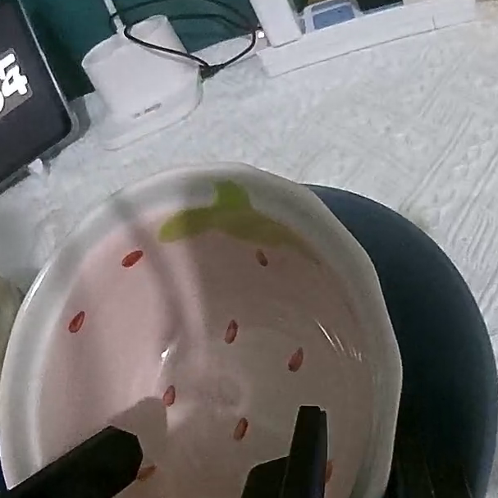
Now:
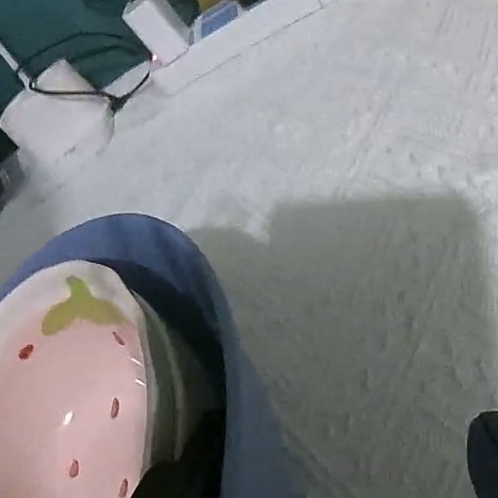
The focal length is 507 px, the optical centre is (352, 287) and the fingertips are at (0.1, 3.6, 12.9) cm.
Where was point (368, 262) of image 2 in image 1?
[494, 276]
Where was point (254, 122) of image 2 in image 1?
[369, 124]
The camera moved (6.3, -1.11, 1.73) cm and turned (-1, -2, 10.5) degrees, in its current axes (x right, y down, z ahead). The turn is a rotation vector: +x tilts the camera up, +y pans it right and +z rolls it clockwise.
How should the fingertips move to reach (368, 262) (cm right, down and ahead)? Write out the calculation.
In image 1: (494, 276)
Lens distortion: small
Corrected for the turn = (494, 276) rotated by (1, 2, -10.5) degrees = (508, 239)
Parallax in x = 508 - 368 = 140 px
Pixels from centre = 508 - 352 = 156 px
Depth = (focal length * move right - pixels from centre * move ahead) / parallax = (507 * 6.3 - 156 * 1.73) / 140 = (3194.1 - 269.88) / 140 = 2924.22 / 140 = 20.9 cm
Right of the camera = (x - centre x) * depth / focal length = (368 - 352) * 20.9 / 507 = 0.7 cm
Down from the camera = (y - centre y) * depth / focal length = (262 - 287) * 20.9 / 507 = -1.0 cm
From the fingertips = (right, down, depth) - fingertips = (0.7, -1.0, 20.9) - (0.1, 3.6, 12.9) = (0.6, -4.6, 8.0) cm
Between the fingers? no
